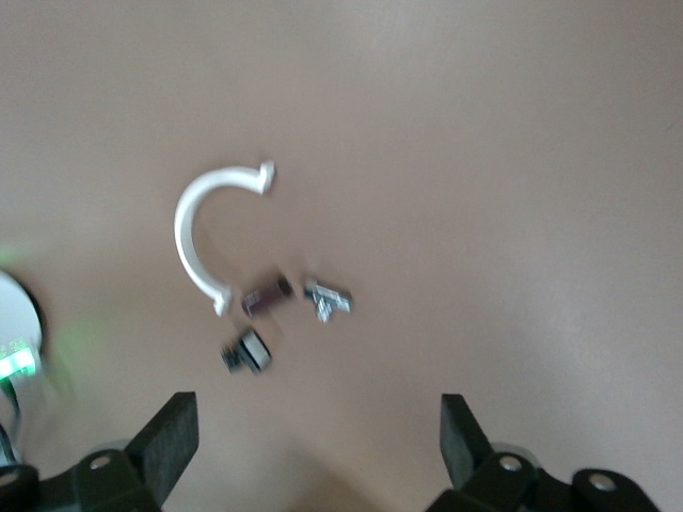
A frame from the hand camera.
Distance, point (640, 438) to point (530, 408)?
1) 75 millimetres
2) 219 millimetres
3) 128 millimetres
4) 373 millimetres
3) 128 millimetres

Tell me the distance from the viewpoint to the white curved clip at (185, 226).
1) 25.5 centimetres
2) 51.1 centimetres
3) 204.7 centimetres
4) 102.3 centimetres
2) 51.1 centimetres

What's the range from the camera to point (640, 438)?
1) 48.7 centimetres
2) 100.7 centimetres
1) 48.7 centimetres

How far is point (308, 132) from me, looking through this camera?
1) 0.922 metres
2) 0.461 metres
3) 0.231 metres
2) 0.461 metres

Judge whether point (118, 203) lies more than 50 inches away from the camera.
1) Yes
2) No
2) No

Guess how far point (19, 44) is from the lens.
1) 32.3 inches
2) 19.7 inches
2) 19.7 inches

